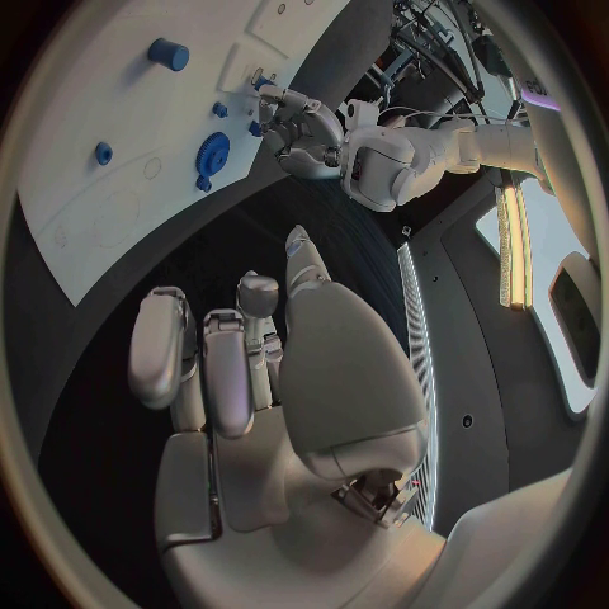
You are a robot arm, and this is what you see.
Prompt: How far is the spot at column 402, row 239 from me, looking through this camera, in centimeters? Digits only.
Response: 243.9

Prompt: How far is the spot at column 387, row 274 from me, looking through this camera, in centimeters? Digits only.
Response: 173.8

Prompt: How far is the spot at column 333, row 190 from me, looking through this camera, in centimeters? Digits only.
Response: 173.0

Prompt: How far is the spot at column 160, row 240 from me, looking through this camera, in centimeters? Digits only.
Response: 22.8

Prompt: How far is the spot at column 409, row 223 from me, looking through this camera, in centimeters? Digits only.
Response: 233.5

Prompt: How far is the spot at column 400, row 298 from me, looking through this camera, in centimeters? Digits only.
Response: 176.3

